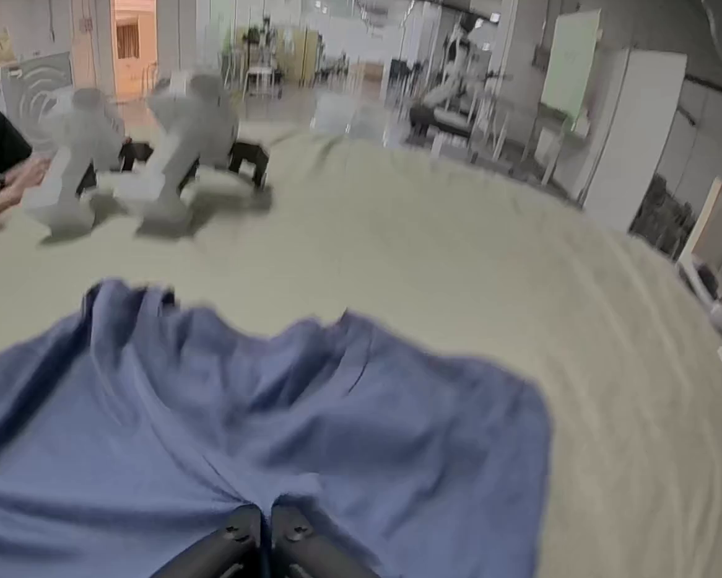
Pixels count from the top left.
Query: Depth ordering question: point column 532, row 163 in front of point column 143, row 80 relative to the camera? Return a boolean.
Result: true
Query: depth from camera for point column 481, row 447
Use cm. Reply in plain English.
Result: The z-distance from the camera to point column 481, row 447 is 20.6 centimeters.
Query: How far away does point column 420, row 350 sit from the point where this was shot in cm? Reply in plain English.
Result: Looking through the camera, point column 420, row 350 is about 26.0 centimeters away.
